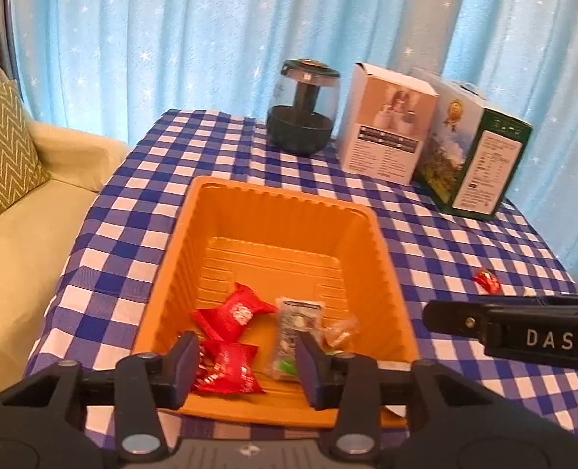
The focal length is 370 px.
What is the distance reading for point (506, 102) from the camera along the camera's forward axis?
0.751 m

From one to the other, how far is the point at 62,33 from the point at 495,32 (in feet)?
4.049

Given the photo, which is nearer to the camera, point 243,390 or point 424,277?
point 243,390

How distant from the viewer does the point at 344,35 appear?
2.696ft

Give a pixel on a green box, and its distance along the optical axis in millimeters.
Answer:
[477,156], 544 millimeters

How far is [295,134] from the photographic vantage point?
638 mm

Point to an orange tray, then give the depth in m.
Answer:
[376, 254], 0.376 m

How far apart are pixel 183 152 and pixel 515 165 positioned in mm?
586

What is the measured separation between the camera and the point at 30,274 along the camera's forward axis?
70.5 centimetres

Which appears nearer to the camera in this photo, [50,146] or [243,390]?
[243,390]

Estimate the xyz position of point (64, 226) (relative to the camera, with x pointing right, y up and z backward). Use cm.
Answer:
(-60.3, 2.8, -85.8)

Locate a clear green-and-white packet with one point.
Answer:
[298,320]

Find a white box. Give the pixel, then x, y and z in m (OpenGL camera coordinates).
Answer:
(389,124), at (0.175, 0.190, -0.599)

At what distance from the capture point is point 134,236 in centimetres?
39.5

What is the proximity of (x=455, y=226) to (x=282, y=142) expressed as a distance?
339 millimetres

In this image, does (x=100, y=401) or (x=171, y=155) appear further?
(x=171, y=155)

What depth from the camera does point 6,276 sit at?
674mm

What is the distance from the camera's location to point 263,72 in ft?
2.858

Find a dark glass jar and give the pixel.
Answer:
(303,107)

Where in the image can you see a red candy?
(487,281)

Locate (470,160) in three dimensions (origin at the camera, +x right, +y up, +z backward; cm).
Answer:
(30.4, 12.4, -54.9)

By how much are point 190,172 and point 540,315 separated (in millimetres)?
498

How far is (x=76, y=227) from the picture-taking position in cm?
86.8
